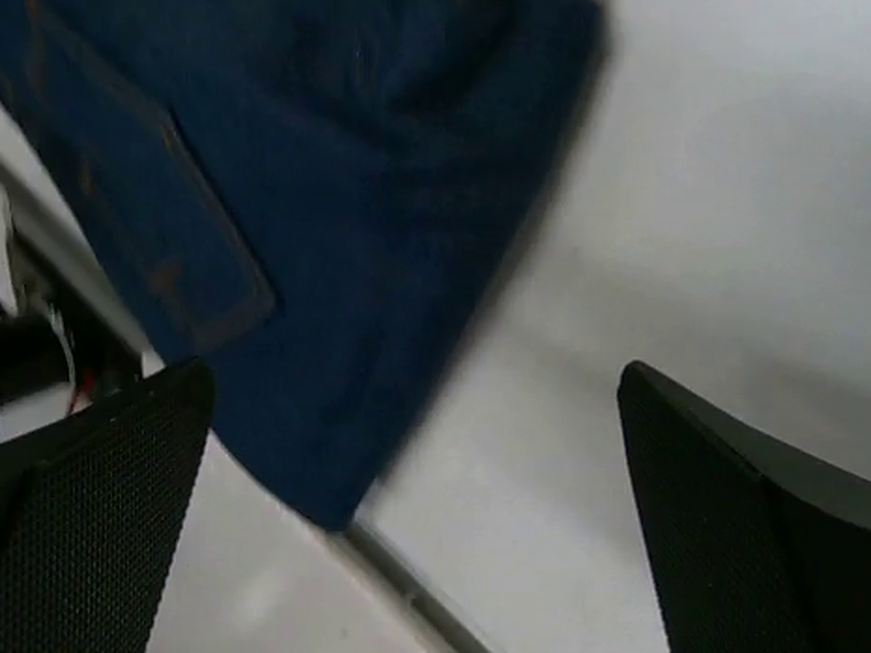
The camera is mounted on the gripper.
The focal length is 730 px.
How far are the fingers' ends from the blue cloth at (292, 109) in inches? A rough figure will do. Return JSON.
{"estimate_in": 4}
